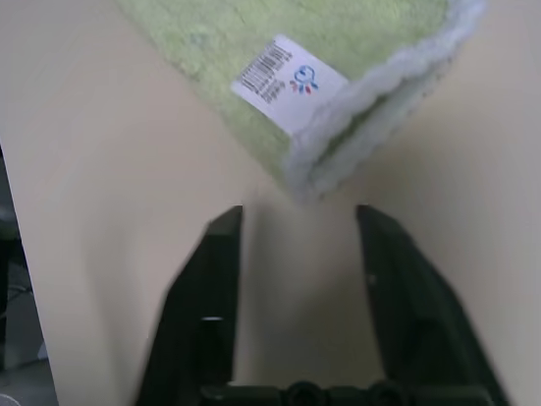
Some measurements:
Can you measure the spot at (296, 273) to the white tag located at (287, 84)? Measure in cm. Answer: 8.0cm
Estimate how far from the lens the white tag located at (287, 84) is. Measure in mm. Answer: 165mm
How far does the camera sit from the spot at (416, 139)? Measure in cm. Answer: 15.2cm
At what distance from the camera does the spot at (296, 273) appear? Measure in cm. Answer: 15.5cm
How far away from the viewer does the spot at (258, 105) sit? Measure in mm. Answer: 168mm
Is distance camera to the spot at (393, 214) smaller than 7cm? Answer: no
